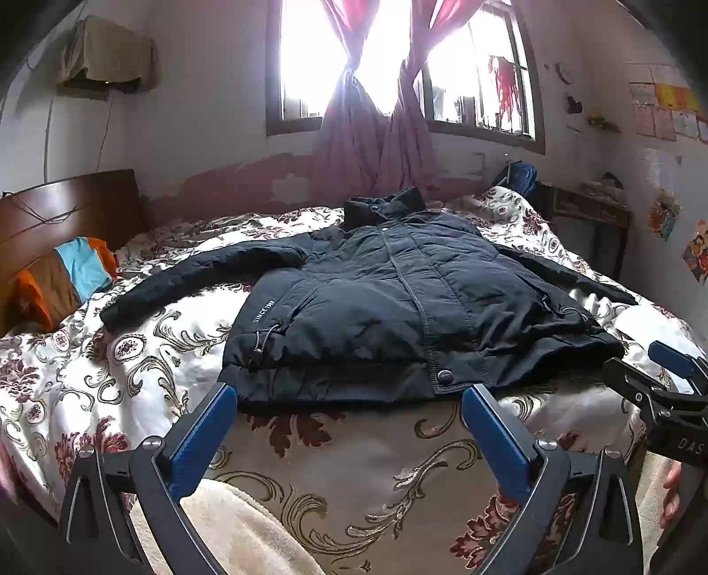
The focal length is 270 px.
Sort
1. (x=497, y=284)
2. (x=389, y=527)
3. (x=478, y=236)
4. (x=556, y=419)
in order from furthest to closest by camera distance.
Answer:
(x=478, y=236) > (x=497, y=284) > (x=556, y=419) > (x=389, y=527)

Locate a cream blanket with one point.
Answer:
[239, 526]

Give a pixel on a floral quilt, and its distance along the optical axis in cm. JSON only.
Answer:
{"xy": [345, 447], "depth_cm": 20.9}

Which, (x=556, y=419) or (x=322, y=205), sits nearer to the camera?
(x=556, y=419)

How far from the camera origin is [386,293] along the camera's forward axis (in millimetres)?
344

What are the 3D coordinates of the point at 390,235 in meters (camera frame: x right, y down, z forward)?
(0.095, -0.170, 0.624)

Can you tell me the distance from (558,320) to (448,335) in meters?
0.162

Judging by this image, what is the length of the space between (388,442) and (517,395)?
130mm

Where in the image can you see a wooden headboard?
(66,212)

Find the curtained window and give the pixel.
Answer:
(394,65)

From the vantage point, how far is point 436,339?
264 millimetres

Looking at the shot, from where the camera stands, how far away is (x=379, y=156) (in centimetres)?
124.9

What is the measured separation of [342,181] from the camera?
129.7 centimetres

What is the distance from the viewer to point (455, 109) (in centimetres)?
122.6

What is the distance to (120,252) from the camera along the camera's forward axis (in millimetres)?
925

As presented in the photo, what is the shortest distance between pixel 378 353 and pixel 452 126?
5.150ft

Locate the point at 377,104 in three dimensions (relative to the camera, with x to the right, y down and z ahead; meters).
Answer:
(0.152, -1.112, 1.187)

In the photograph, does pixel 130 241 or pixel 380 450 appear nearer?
pixel 380 450

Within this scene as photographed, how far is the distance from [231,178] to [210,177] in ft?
0.433

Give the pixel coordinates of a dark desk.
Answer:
[588,207]

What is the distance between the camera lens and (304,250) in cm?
65.8

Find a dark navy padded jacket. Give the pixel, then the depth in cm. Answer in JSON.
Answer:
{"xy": [390, 291], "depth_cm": 34.8}

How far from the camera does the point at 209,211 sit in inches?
52.45
